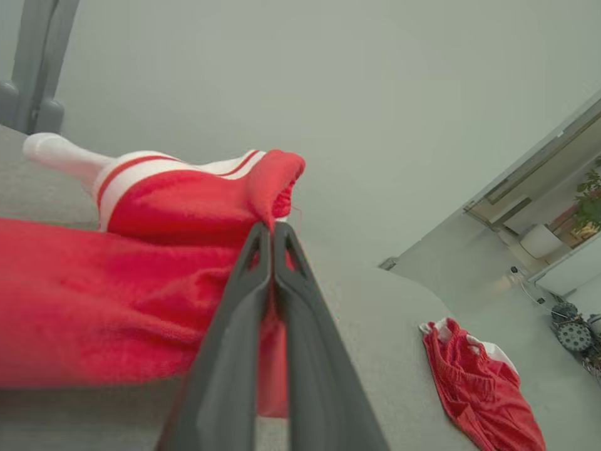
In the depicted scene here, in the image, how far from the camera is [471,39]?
0.569 meters

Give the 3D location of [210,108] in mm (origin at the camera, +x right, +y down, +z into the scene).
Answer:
(-166, -219, 548)

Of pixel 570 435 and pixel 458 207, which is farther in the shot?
pixel 570 435

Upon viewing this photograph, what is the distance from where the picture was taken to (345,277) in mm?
417

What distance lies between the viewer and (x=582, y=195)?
323.9cm

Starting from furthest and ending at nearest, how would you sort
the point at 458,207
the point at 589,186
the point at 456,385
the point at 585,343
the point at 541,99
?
the point at 589,186 > the point at 585,343 > the point at 458,207 > the point at 541,99 > the point at 456,385

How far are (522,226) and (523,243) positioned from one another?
182 mm

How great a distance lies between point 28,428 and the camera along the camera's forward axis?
0.124 m

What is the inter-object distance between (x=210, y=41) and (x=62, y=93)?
0.274 m

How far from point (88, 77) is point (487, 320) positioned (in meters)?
2.086

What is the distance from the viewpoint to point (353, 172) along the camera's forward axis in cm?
70.7

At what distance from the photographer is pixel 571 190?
329.4 cm

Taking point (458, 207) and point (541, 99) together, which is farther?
point (458, 207)

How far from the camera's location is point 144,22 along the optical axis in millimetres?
438

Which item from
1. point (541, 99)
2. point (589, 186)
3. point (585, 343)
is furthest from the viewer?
point (589, 186)

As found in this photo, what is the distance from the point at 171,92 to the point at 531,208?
390.4cm

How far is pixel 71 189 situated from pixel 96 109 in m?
0.370

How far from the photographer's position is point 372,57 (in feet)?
1.818

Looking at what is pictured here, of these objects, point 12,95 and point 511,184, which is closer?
point 12,95

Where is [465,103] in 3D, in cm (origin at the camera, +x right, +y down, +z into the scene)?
(33.2, -24.7, 64.8)

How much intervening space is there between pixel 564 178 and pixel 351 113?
3630 millimetres

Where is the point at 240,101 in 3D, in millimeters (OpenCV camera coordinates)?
(-111, -231, 552)

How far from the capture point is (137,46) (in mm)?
456
